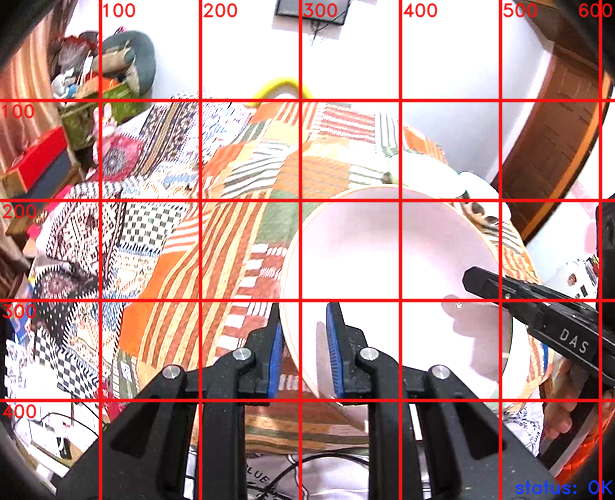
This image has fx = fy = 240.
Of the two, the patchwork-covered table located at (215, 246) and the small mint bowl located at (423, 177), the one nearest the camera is the patchwork-covered table.
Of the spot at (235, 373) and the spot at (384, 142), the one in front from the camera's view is the spot at (235, 373).
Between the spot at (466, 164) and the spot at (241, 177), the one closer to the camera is the spot at (241, 177).
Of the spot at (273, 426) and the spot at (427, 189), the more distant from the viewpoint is the spot at (427, 189).
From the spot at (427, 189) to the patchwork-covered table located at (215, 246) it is thirty-seven centimetres.
